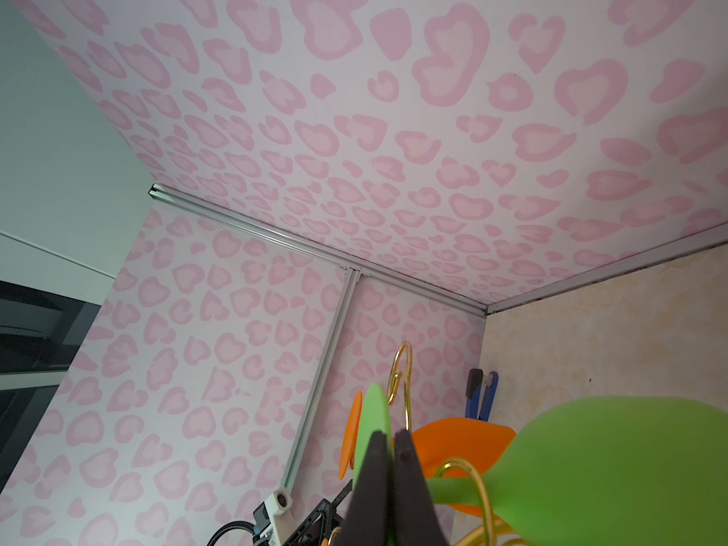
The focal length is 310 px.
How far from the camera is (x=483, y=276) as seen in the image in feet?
2.32

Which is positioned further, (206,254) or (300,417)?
(206,254)

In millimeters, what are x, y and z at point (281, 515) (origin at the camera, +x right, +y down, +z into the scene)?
(-119, 332, 457)

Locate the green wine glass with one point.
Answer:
(662, 478)

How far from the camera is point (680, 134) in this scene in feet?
0.90

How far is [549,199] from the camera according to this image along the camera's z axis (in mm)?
414

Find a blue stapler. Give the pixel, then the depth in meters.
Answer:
(482, 394), 0.688 meters

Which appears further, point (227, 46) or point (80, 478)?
point (80, 478)

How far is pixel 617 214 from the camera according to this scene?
0.39 metres

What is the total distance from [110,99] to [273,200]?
31.1cm

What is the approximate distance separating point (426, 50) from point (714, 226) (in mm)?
409

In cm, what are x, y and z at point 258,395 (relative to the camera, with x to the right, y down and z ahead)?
(-25.9, 28.4, 78.1)

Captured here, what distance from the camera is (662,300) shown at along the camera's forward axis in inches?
14.55

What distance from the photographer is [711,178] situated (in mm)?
298

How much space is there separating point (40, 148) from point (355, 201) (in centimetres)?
190.1

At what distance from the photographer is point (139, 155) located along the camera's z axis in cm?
73.0

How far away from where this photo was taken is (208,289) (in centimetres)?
82.2

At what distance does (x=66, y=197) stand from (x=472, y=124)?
2303mm

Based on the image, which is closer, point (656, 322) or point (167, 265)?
point (656, 322)
